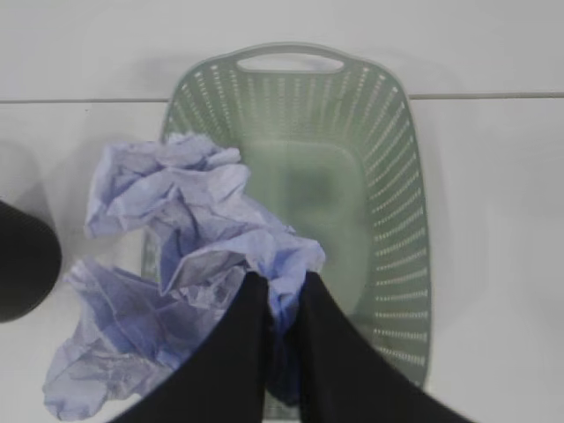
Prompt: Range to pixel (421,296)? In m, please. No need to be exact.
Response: Roughly 0.23 m.

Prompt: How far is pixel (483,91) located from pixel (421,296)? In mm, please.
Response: Roughly 210 mm.

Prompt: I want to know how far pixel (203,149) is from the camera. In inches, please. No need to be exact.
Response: Roughly 5 in.

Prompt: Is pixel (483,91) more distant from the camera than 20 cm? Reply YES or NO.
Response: YES.

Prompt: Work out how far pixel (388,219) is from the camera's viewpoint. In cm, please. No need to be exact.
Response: Roughly 29 cm.

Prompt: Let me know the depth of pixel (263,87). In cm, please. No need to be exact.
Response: Roughly 30 cm.

